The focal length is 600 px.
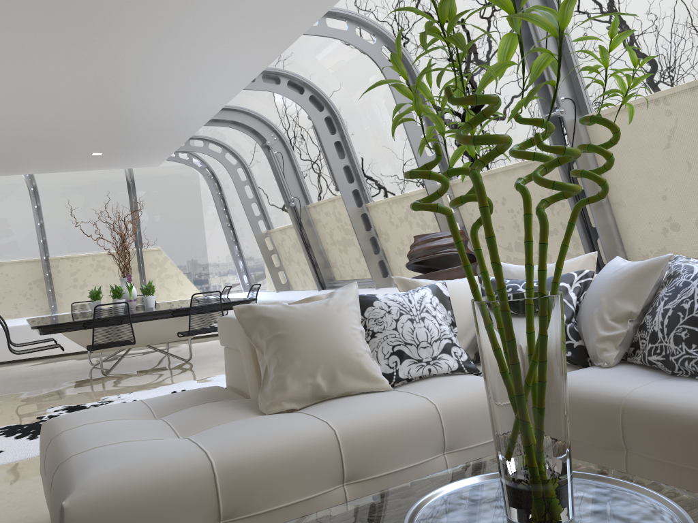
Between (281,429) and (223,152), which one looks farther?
(223,152)

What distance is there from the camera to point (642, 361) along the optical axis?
2530mm

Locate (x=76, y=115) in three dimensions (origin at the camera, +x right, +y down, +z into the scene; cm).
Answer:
(-284, -153, 631)

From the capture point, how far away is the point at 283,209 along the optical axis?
361 inches

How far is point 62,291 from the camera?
10656 millimetres

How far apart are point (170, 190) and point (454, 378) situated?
908 cm

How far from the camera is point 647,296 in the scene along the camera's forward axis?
259 cm

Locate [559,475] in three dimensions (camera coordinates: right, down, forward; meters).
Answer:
(0.45, 0.46, 1.30)

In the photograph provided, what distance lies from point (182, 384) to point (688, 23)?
5259 mm

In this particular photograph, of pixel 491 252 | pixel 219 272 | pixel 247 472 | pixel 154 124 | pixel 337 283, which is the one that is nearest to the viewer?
pixel 491 252

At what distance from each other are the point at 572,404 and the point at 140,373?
238 inches

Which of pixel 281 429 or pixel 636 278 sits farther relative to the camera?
pixel 636 278

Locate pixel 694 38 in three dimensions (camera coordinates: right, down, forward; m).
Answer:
(2.04, -1.32, 3.56)

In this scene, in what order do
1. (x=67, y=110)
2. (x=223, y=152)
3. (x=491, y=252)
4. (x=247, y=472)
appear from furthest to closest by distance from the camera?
1. (x=223, y=152)
2. (x=67, y=110)
3. (x=247, y=472)
4. (x=491, y=252)

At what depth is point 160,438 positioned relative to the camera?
7.66 ft

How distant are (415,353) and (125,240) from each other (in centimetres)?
631

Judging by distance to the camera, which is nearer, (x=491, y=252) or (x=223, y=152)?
(x=491, y=252)

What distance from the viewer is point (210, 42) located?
15.6 feet

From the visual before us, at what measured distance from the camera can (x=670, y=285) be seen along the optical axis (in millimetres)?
2513

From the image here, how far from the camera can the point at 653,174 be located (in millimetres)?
4021

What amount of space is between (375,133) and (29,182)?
6611mm

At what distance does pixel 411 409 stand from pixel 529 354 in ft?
3.86

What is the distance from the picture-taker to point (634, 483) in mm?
1498
